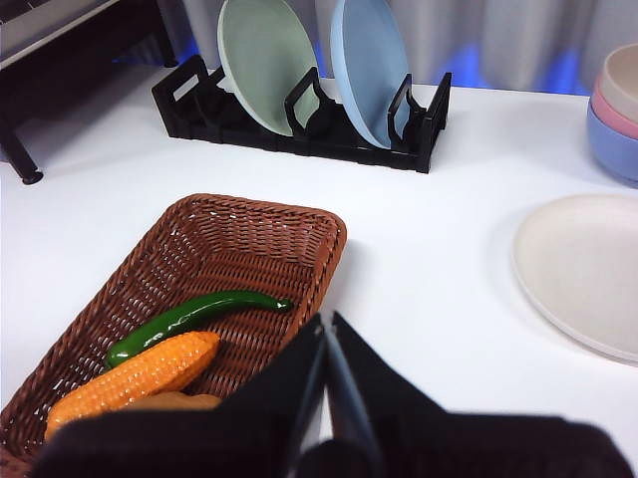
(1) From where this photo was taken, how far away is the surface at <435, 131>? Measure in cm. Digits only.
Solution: 59.8
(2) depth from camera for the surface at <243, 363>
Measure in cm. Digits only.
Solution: 39.1
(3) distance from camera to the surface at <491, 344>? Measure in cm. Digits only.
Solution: 40.0
